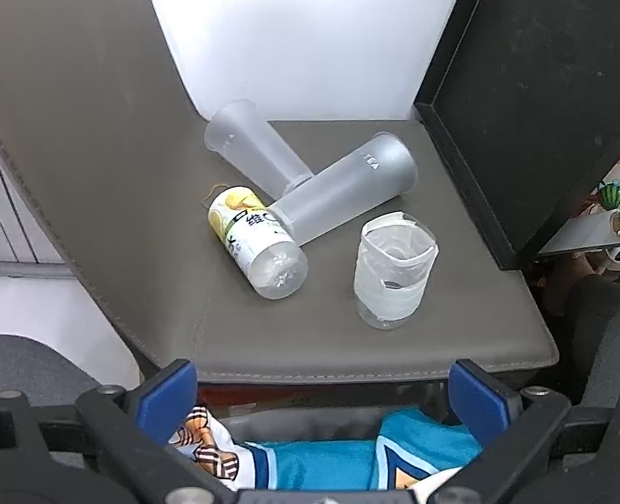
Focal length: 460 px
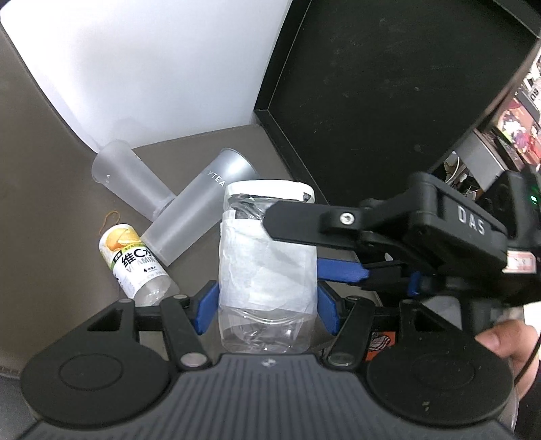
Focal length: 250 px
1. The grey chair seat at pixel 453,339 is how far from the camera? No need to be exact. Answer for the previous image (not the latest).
45 cm
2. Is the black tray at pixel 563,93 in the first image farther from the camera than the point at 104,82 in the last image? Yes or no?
Yes
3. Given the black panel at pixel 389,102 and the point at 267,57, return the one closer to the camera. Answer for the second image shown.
The black panel at pixel 389,102
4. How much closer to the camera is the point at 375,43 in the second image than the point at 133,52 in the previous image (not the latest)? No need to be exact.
19 cm
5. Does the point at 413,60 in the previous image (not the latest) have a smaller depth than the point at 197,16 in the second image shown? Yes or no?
No
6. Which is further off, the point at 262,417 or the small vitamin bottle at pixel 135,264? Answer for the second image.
The small vitamin bottle at pixel 135,264
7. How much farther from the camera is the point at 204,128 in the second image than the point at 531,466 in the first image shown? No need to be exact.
43 cm
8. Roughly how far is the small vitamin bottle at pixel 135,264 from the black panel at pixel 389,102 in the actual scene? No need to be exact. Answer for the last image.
38 cm
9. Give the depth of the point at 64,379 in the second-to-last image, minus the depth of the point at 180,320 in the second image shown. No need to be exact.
23 cm
